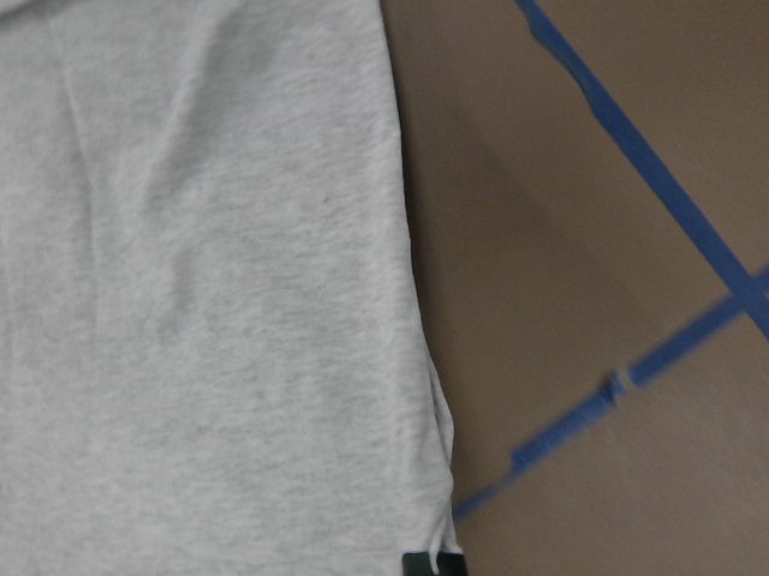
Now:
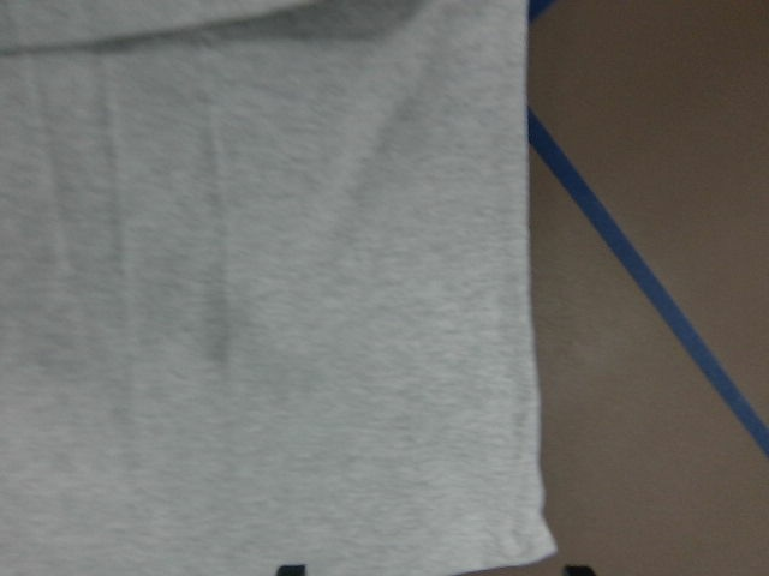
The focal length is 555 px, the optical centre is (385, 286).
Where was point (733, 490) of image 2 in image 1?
out of view
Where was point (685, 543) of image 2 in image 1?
out of view
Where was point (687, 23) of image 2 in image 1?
out of view
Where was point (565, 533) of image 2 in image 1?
out of view
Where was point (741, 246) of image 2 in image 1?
out of view
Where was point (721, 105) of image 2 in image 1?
out of view
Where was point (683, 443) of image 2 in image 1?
out of view
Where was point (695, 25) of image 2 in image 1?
out of view
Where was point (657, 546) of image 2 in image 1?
out of view
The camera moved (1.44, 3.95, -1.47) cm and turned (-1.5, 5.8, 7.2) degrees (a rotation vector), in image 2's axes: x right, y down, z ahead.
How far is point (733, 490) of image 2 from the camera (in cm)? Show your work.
Same point in image 1: out of view, so can't triangulate
Depth by eye ≈ 28.7 cm
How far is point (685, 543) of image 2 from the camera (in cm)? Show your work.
Same point in image 1: out of view, so can't triangulate
Depth by eye ≈ 28.6 cm
